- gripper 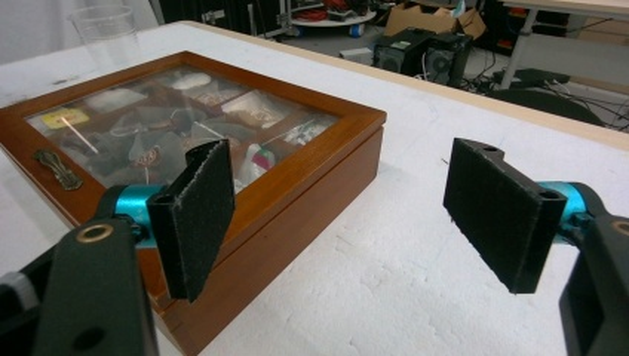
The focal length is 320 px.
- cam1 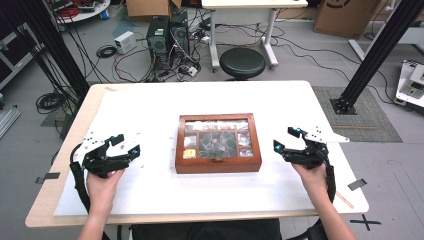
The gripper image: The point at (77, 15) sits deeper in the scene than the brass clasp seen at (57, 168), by 18.7 cm.
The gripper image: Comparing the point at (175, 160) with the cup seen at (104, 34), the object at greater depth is the cup seen at (104, 34).
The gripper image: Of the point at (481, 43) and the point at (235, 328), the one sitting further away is the point at (481, 43).
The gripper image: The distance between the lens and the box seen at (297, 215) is 19.7 cm.
